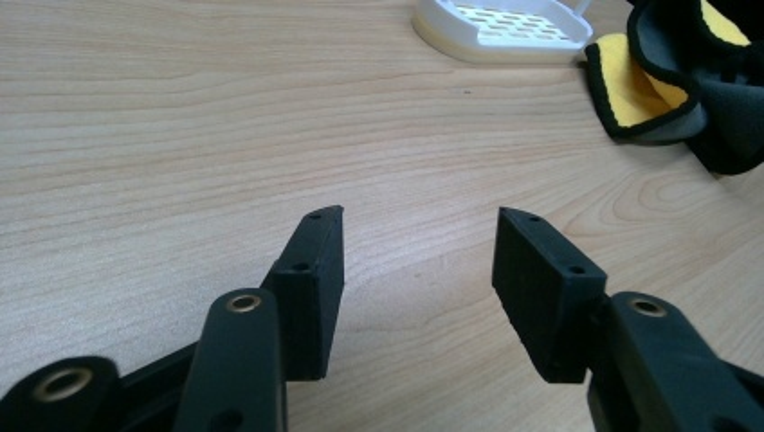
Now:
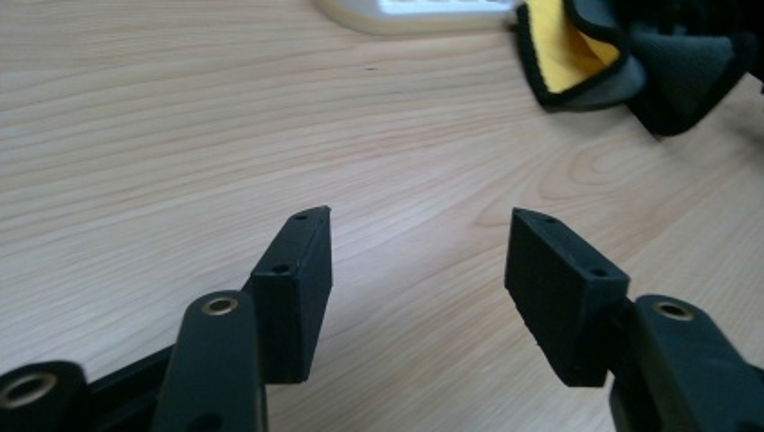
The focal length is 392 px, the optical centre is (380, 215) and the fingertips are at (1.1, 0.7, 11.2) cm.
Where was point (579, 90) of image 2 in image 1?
[649, 126]
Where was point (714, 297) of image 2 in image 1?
out of view
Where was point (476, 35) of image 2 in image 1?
[552, 68]
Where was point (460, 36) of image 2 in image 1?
[539, 69]
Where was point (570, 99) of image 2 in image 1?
[639, 134]
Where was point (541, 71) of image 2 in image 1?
[611, 106]
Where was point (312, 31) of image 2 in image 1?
[417, 55]
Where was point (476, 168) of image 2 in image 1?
[560, 185]
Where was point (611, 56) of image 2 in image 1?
[680, 98]
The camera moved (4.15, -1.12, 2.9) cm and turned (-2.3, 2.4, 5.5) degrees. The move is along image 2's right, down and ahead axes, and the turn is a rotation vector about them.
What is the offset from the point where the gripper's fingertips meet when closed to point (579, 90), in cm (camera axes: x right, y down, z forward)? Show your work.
In image 1: (649, 126)
Lens distortion: small
With the camera's turn undone = (649, 126) rotated by (2.3, -2.4, -5.5) degrees = (618, 88)
Disparity in x = 618 - 579 = 39 px
Pixels from centre = 618 - 380 = 238 px
Depth = (focal length * move right - pixels from centre * move ahead) / disparity = (392 * 4.15 - 238 * 2.9) / 39 = (1626.8 - 690.2) / 39 = 936.6 / 39 = 24.0 cm
Right of the camera: about 12.3 cm
Down from the camera: about -7.8 cm
From the fingertips = (right, down, depth) - fingertips = (12.3, -7.8, 24.0) - (1.1, 0.7, 11.2) = (11.2, -8.5, 12.8) cm
Between the fingers? no
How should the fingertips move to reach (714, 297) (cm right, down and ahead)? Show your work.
In image 1: out of view, so can't triangulate
Estimated depth: about 18.5 cm
Right of the camera: about 16.0 cm
Down from the camera: about 4.0 cm
From the fingertips = (right, down, depth) - fingertips = (16.0, 4.0, 18.5) - (1.1, 0.7, 11.2) = (14.9, 3.3, 7.3) cm
Between the fingers? no
